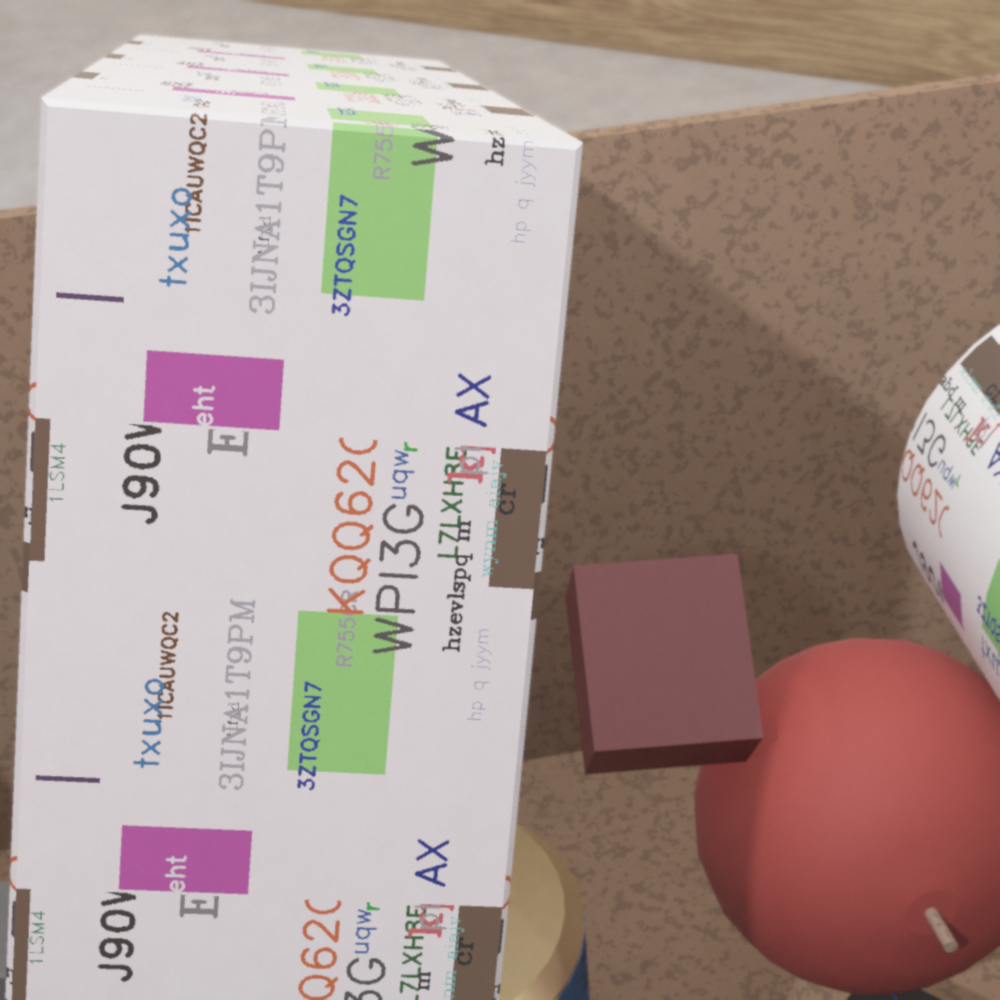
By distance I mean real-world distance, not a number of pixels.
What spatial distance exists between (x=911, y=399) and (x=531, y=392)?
0.284 meters

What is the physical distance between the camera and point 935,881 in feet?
1.322

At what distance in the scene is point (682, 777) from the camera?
1.784 ft

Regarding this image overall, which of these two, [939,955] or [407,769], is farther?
[939,955]

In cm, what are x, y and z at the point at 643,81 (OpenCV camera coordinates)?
(21.5, -62.7, 324.3)

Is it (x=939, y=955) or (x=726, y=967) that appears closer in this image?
(x=939, y=955)

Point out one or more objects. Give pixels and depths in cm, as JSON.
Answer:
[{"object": "block", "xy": [662, 664], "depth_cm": 40.2}]

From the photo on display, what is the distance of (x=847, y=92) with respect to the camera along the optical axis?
10.340ft

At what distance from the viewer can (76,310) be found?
0.798 ft

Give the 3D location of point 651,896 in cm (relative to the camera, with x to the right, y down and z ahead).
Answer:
(3.6, 9.3, 50.8)

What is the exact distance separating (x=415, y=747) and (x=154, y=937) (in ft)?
0.129

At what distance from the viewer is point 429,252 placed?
246 mm

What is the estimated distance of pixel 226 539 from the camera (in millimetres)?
252

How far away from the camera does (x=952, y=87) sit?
0.478 meters

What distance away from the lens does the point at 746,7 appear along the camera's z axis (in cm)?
321.0

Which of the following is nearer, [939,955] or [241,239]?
[241,239]

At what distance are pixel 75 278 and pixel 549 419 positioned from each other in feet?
0.185

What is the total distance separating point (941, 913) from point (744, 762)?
4.6 centimetres
